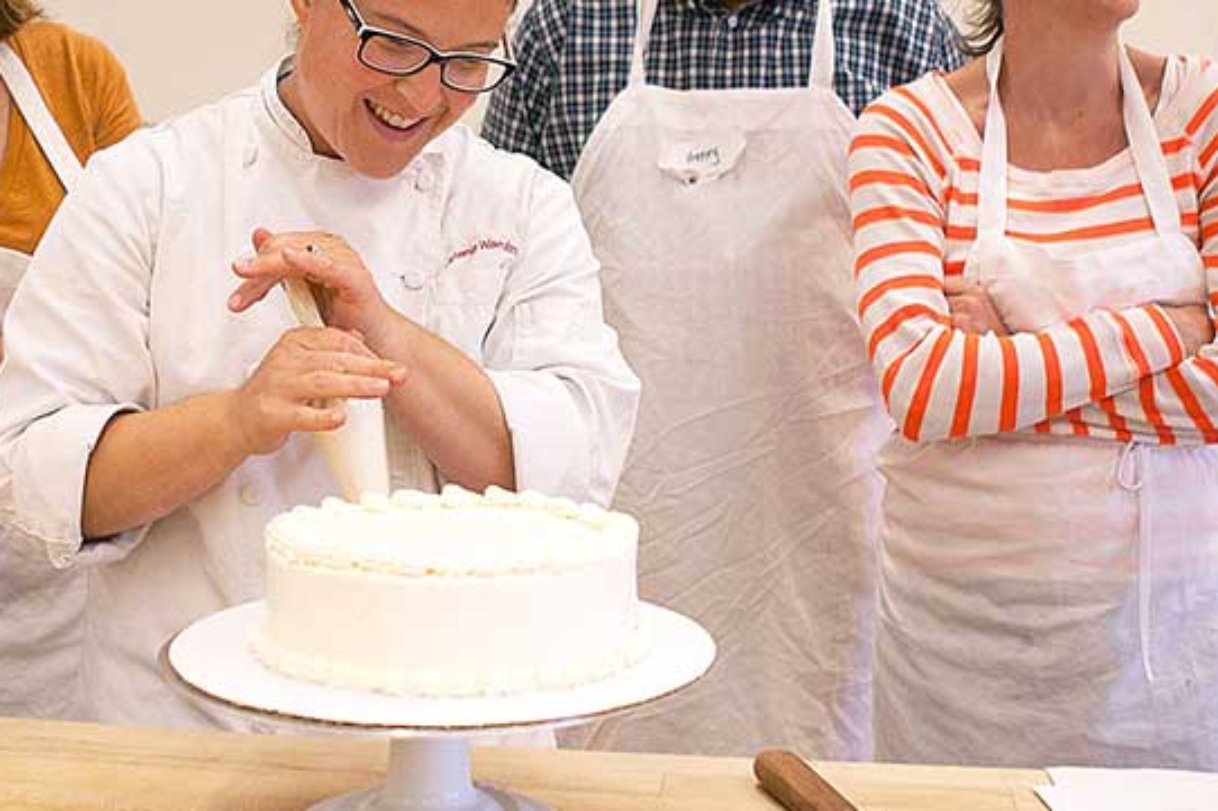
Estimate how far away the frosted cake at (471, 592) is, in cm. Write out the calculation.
Edge pixels: (263, 600), (640, 600)
True size ≈ 24.8 cm
Size in the image = 640 - 263 = 377 px
Focal length ≈ 1800 px
Distance from the camera = focal length × true size / size in the image = 1800 × 24.8 / 377 = 118.4 cm
